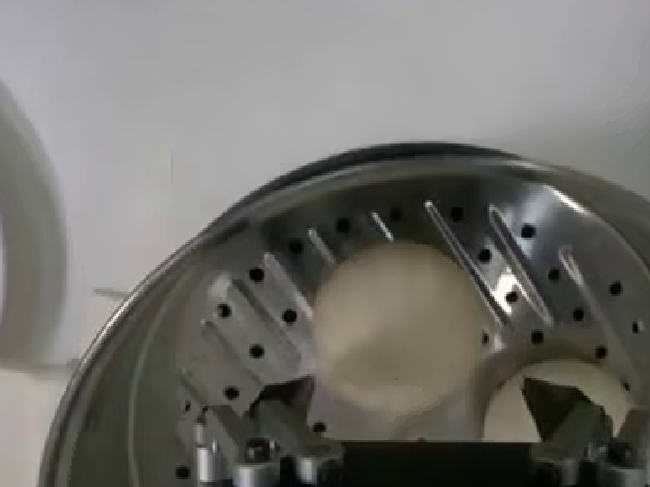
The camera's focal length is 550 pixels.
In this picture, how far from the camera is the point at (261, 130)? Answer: 15.2 in.
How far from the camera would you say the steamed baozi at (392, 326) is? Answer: 8.3 in.
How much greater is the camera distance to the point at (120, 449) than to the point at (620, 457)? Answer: 4.3 in.
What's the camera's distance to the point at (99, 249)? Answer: 15.9 in.
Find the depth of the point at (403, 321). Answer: 8.3 in.
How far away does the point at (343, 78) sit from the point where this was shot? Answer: 14.9 in.
